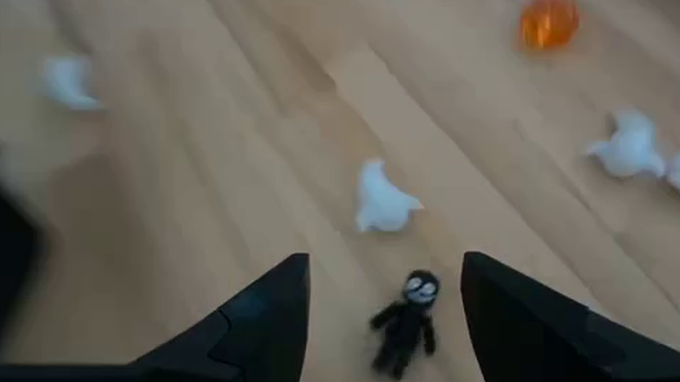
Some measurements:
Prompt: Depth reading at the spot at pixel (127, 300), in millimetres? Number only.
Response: 176

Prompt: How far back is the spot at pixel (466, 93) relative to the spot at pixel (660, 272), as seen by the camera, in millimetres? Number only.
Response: 44

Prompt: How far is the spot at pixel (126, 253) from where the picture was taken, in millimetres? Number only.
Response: 185

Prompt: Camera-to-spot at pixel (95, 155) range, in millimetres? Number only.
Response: 208

